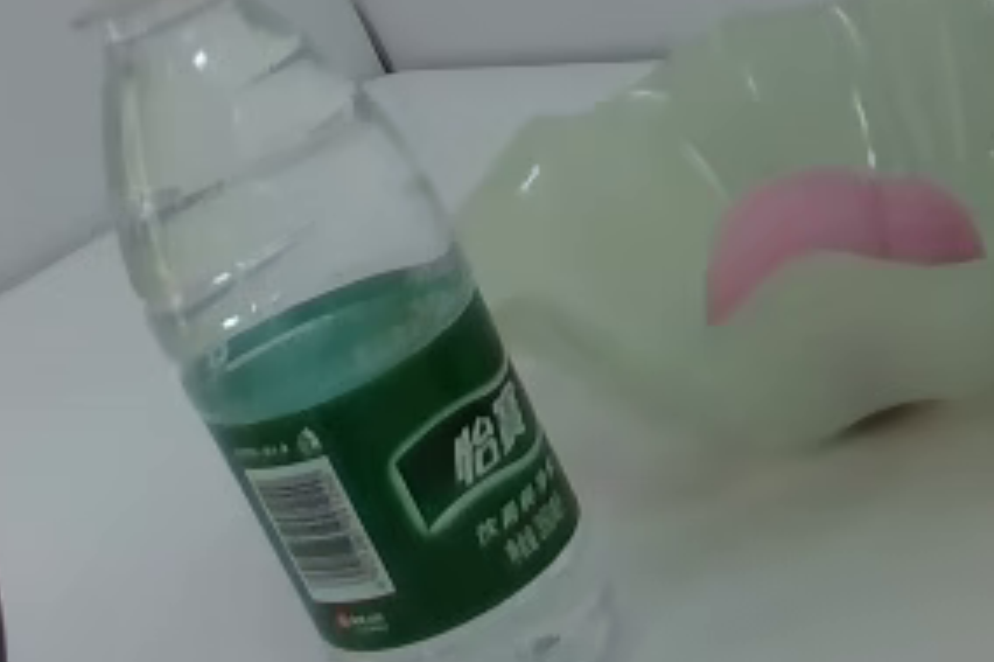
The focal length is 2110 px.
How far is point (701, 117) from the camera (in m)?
0.595
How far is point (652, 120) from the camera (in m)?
0.591
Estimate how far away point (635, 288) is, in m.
0.559
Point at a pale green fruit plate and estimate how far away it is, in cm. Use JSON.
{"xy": [631, 183], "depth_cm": 57.9}
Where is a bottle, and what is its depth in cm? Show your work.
Location: (351, 429)
Edges: (178, 369), (458, 242)
Span in the image = √((458 − 178)² + (369 − 242)²) = 307 px
True span ≈ 5.8 cm
Distance = focal length × true span / span in the image = 2110 × 5.8 / 307 = 39.9 cm
